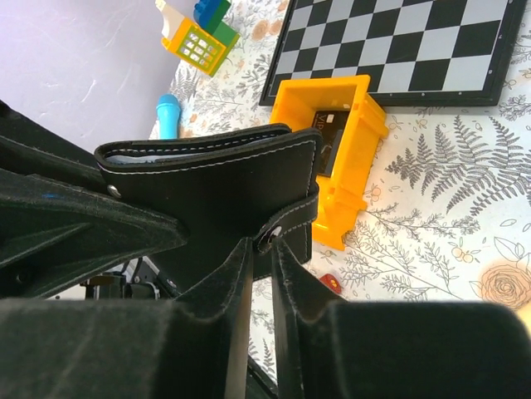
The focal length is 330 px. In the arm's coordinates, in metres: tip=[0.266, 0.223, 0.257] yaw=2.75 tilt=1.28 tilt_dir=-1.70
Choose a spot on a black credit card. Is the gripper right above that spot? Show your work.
Black credit card: pixel (330, 122)
Going straight down, the gripper lands at: (262, 246)
Error right in the image: about -0.080 m (measured parallel to the ground, though from here the point appears right of the landing spot)
Error up in the image: about 0.205 m
Image right, in the arm's axes = (cos(yaw), sin(yaw)) = (cos(2.75), sin(2.75)) = (-0.924, 0.382)
Image up, in the arm's axes = (-sin(yaw), cos(yaw)) = (-0.382, -0.924)
Move = error right * image right + error up * image up = -0.080 * (-0.924, 0.382) + 0.205 * (-0.382, -0.924) = (-0.004, -0.220) m
New position = tip + move = (0.266, 0.223) + (-0.004, -0.220) = (0.262, 0.003) m
Length of the move = sqrt((-0.004)^2 + (-0.220)^2) = 0.220 m
Lined up (within 0.02 m)? 0.220 >= 0.02, so no
